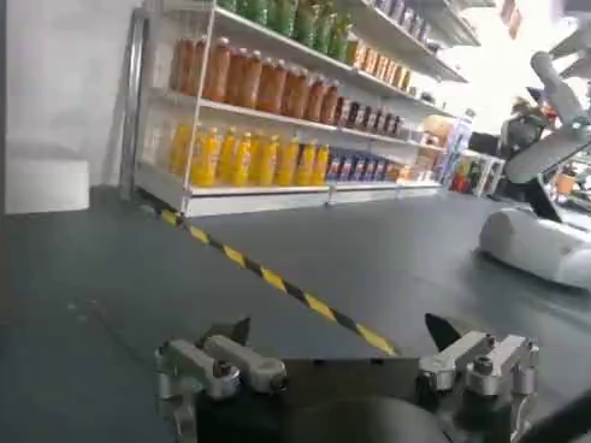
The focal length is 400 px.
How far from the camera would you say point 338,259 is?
4.958ft

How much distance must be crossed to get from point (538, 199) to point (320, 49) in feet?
4.293

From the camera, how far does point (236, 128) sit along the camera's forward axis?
6.154 ft

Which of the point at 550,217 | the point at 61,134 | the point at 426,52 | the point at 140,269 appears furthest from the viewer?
the point at 426,52

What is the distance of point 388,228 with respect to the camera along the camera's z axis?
2.192 metres

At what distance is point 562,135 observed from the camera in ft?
5.712

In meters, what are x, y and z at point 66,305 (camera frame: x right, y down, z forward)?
(-0.469, 0.172, 0.844)

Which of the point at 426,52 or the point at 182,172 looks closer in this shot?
the point at 182,172

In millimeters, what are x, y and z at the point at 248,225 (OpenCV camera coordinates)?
(-189, 18, 1654)

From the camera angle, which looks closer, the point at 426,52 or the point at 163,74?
the point at 163,74

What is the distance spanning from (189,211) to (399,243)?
0.997 meters

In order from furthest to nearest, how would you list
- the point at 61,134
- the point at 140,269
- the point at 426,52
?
the point at 426,52, the point at 61,134, the point at 140,269

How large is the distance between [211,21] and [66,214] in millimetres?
784

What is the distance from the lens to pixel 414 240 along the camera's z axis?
2.088m

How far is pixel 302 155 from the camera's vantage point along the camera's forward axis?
6.756ft

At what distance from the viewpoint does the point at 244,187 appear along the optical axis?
1.777 m

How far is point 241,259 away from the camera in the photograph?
129.2 centimetres

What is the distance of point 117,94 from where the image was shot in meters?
1.588

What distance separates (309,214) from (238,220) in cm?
50.6

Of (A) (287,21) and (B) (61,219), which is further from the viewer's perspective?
(A) (287,21)

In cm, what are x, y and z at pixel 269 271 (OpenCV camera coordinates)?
(-8.1, 15.6, 125.4)

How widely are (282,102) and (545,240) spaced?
1.386 m

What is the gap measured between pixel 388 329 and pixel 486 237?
1.210 meters
